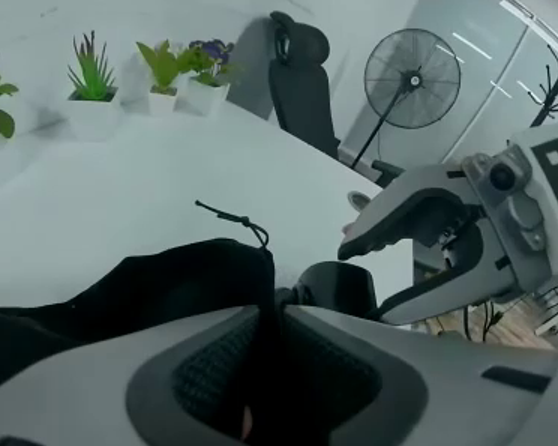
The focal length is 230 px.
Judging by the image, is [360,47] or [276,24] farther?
[360,47]

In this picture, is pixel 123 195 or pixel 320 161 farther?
pixel 320 161

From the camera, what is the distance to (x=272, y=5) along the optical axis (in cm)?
50.3

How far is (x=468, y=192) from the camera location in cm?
13.3

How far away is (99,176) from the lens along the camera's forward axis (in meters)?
0.239

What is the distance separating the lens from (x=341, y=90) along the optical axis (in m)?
2.000

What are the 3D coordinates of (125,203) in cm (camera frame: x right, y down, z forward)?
(-18.0, -2.0, 23.4)

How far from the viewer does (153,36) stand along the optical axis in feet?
1.012

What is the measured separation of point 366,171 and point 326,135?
5.633 feet

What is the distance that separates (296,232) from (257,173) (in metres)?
0.123

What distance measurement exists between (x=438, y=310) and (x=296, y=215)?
0.228m

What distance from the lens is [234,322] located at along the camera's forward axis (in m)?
0.093

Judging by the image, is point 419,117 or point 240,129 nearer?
point 240,129

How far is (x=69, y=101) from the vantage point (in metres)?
0.207

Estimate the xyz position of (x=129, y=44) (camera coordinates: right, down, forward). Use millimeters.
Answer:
(-265, -309, 281)

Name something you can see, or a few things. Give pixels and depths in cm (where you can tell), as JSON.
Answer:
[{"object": "black cloth bag", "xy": [66, 322]}, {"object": "white table", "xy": [96, 195], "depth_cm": 22.2}]

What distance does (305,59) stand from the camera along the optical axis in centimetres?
61.6

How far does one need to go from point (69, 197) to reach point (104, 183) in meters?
0.045
